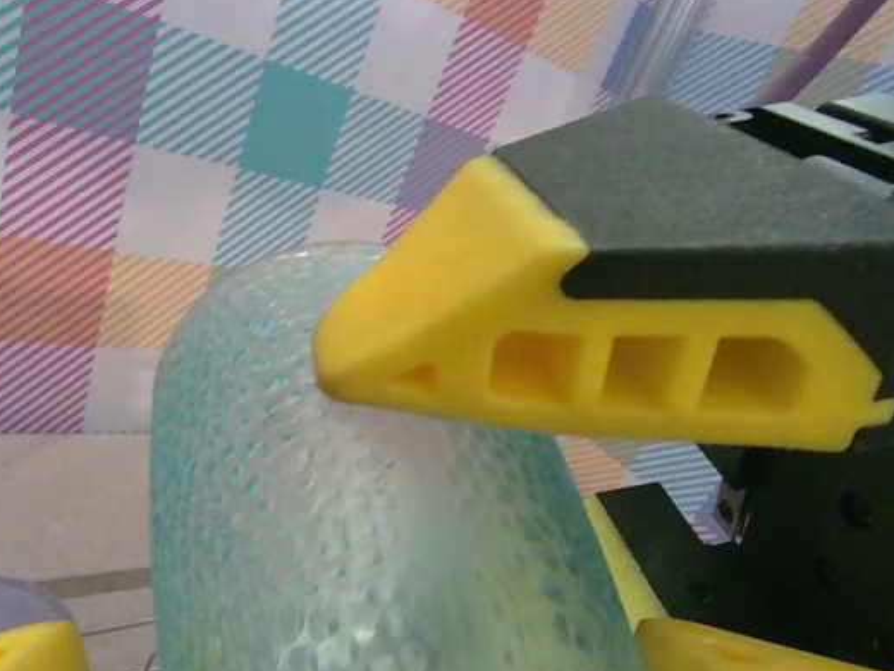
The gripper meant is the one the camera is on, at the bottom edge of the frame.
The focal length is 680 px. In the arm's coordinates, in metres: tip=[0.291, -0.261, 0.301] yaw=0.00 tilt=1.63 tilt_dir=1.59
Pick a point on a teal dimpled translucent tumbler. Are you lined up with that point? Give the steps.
Teal dimpled translucent tumbler: pixel (391, 625)
Where the gripper would land if it went straight down: (355, 660)
Error right in the picture ≈ -0.003 m
Error up in the picture ≈ -0.016 m (measured parallel to the ground, though from here the point appears above the landing spot)
Picture right, in the arm's axes = (cos(yaw), sin(yaw)) = (cos(0.00), sin(0.00)) = (1.000, 0.000)
Picture up, in the arm's axes = (-sin(yaw), cos(yaw)) = (0.000, 1.000)
Move = error right × picture right + error up × picture up = -0.003 × (1.000, 0.000) + (-0.016) × (0.000, 1.000) = (-0.003, -0.016) m
New position = tip + move = (0.291, -0.261) + (-0.003, -0.016) = (0.288, -0.277) m
Length of the move = √((-0.003)² + (-0.016)²) = 0.016 m
Lined up (within 0.02 m)? 0.016 < 0.02, so yes
